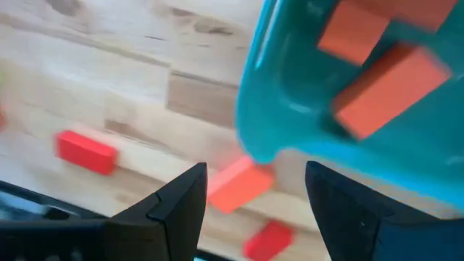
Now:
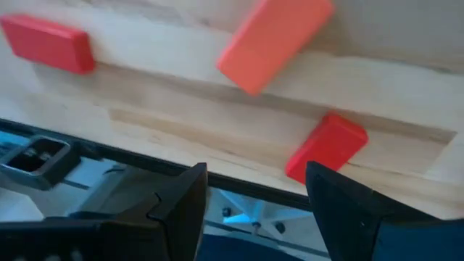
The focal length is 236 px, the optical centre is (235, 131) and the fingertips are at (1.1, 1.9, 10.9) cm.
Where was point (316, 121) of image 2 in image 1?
[262, 224]
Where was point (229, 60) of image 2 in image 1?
[216, 194]
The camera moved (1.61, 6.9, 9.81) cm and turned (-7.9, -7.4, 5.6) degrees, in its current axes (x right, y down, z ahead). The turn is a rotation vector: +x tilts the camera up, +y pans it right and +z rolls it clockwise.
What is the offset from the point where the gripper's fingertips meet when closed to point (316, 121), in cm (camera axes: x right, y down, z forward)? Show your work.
Same point in image 1: (262, 224)
Lens distortion: small
With the camera's turn undone = (262, 224) rotated by (7.9, 7.4, -5.6) degrees = (299, 186)
Disparity in y = 186 − 121 = 65 px
Pixels from centre = 186 − 131 = 55 px
Depth = (focal length × move down − pixels from centre × move ahead) ÷ disparity = (236 × 6.9 − 55 × 9.81) ÷ 65 = (1628.4 − 539.55) ÷ 65 = 1088.85 ÷ 65 = 16.8 cm
Right of the camera = (x − centre x) × depth ÷ focal length = (316 − 235) × 16.8 ÷ 236 = 5.8 cm
Down from the camera = (y − centre y) × depth ÷ focal length = (121 − 131) × 16.8 ÷ 236 = -0.7 cm
From the fingertips = (right, down, depth) − fingertips = (5.8, -0.7, 16.8) − (1.1, 1.9, 10.9) = (4.7, -2.6, 5.9) cm
Between the fingers? no
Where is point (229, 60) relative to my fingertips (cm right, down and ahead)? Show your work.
Same point in image 1: (216, 194)
Lens distortion: small
With the camera's turn undone = (216, 194) rotated by (7.9, 7.4, -5.6) degrees = (251, 160)
Disparity in y = 160 − 60 = 100 px
Pixels from centre = 160 − 131 = 29 px
Depth = (focal length × move down − pixels from centre × move ahead) ÷ disparity = (236 × 6.9 − 29 × 9.81) ÷ 100 = (1628.4 − 284.49) ÷ 100 = 1343.91 ÷ 100 = 13.4 cm
Right of the camera = (x − centre x) × depth ÷ focal length = (229 − 235) × 13.4 ÷ 236 = -0.3 cm
Down from the camera = (y − centre y) × depth ÷ focal length = (60 − 131) × 13.4 ÷ 236 = -4.0 cm
From the fingertips = (right, down, depth) − fingertips = (-0.3, -4.0, 13.4) − (1.1, 1.9, 10.9) = (-1.4, -5.9, 2.5) cm
Between the fingers? no
